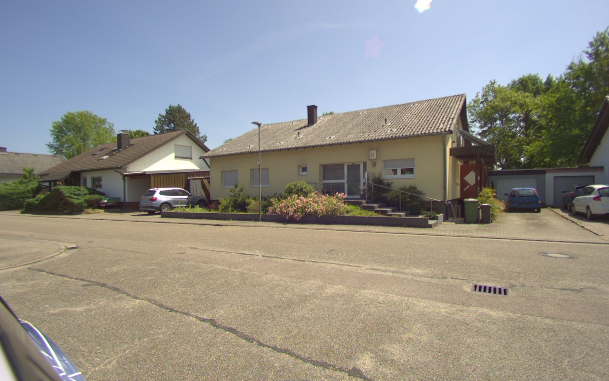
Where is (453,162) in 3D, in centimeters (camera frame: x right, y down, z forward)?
(847, -146, 1745)

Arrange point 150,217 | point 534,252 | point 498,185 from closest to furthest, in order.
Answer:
point 534,252 → point 150,217 → point 498,185

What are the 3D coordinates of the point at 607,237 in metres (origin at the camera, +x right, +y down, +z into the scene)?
(10.31, 1.55, 10.59)

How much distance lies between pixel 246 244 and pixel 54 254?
207 inches

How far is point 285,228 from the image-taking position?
14.3 metres

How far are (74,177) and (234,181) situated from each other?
60.2 feet

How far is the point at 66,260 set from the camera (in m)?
7.84

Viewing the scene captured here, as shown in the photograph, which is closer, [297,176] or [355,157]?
[355,157]

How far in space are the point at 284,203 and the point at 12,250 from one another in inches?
402

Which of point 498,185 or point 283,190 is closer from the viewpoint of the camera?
point 283,190

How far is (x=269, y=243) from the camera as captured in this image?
9785mm

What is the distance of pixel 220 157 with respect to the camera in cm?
2210

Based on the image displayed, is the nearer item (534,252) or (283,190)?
(534,252)

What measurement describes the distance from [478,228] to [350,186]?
684 cm

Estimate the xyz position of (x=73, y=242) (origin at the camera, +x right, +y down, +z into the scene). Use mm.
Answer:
(-7907, 1789, 11077)

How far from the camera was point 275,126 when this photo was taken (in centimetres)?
2881

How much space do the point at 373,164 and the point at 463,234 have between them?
6.54 metres

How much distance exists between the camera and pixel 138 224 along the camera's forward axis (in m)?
17.2

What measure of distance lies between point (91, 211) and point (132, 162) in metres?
4.57

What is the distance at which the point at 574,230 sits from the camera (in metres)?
12.2

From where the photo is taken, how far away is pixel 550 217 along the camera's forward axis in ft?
58.4

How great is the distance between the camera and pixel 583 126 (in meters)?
33.4

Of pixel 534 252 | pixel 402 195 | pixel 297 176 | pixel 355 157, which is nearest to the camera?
pixel 534 252
